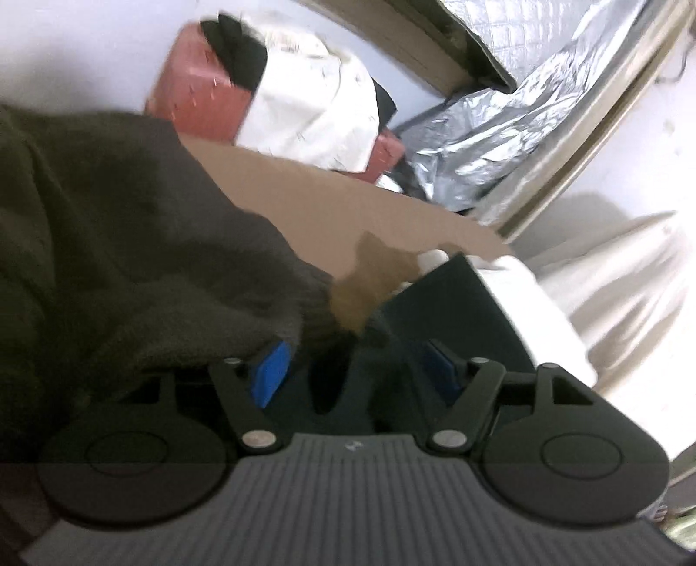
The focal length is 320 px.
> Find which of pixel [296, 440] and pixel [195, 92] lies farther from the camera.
pixel [195, 92]
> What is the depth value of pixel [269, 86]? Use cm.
36.5
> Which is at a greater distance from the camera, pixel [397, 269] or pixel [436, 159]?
pixel [436, 159]
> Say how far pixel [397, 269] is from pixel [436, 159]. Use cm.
59.1
